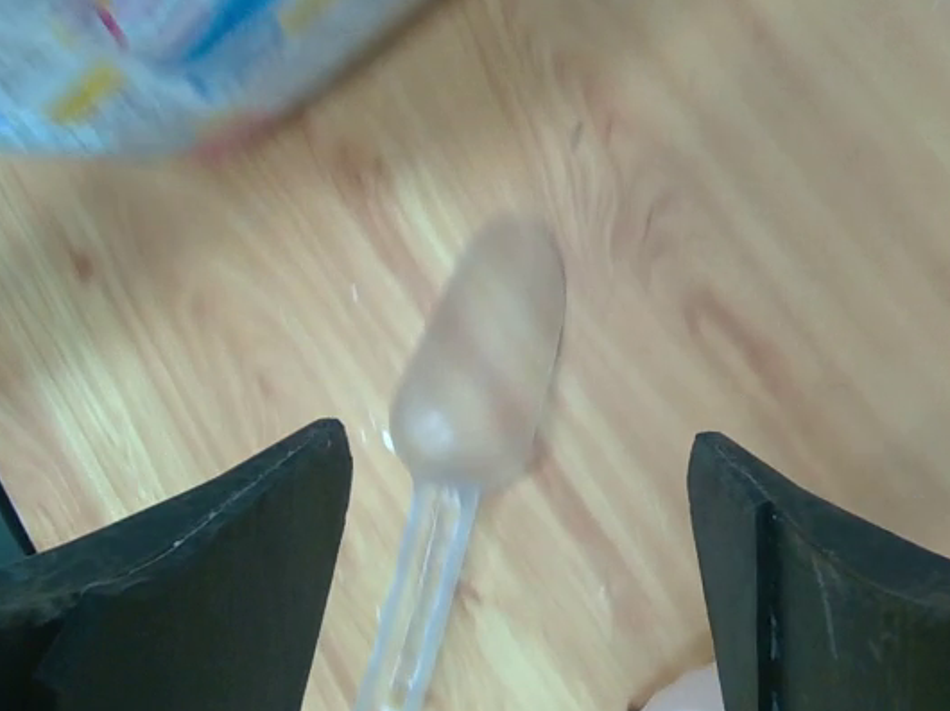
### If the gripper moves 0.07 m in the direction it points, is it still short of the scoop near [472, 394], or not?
yes

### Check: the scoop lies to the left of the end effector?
yes

